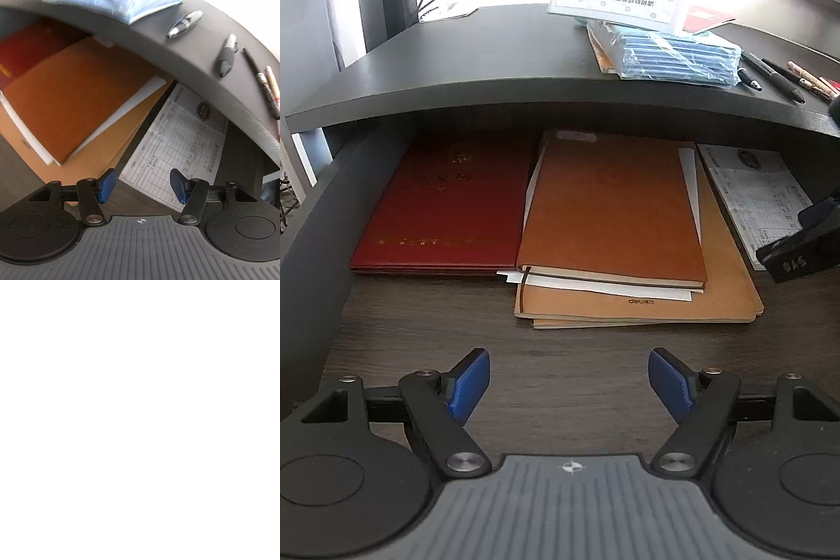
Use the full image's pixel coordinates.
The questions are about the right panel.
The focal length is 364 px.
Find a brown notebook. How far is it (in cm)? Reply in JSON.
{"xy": [609, 210], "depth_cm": 33.5}
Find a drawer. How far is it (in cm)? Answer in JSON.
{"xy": [293, 244], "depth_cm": 20.5}
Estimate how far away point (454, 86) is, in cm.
25.5
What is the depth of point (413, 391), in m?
0.09
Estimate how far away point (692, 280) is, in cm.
28.6
